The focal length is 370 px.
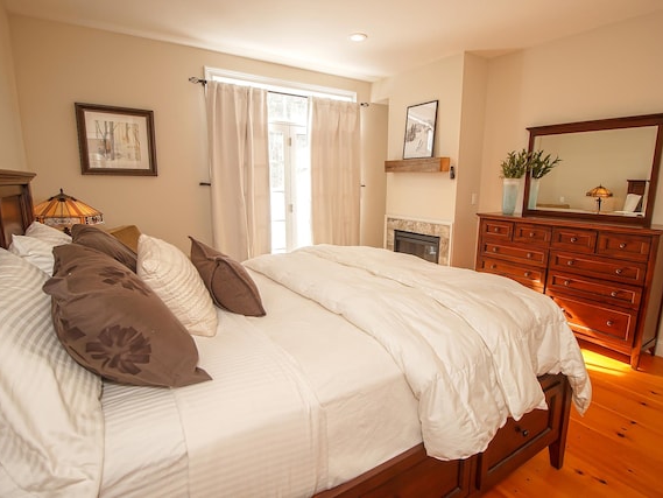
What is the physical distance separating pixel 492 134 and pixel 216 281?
3480 mm

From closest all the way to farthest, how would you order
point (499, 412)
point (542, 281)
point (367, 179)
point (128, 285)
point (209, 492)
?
point (209, 492), point (128, 285), point (499, 412), point (542, 281), point (367, 179)

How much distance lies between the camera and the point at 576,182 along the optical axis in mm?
3230

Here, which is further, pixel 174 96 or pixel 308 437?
pixel 174 96

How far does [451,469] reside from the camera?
134 centimetres

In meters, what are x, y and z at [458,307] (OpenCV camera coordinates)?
(0.51, 0.23, 1.46)

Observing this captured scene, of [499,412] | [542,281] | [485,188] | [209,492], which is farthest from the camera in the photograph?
[485,188]

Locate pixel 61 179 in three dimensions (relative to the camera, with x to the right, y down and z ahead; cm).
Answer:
(-228, -59, 312)

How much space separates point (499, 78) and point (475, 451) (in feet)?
12.4

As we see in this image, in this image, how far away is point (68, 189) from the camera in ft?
10.3

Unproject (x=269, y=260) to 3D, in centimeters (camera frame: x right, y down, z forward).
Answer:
(-39, 7, 231)

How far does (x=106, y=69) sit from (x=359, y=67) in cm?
250

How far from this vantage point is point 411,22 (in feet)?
9.74

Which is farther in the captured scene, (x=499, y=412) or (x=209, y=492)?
(x=499, y=412)

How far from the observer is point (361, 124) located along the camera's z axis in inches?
183

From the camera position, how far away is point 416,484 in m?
1.24

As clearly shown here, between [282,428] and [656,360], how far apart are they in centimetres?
328

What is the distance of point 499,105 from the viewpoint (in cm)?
380

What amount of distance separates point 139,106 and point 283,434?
3.39 metres

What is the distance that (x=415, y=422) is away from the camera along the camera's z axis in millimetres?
1199

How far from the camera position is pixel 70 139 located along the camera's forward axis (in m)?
3.12

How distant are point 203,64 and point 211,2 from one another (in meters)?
0.93

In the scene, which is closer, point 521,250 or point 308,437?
point 308,437
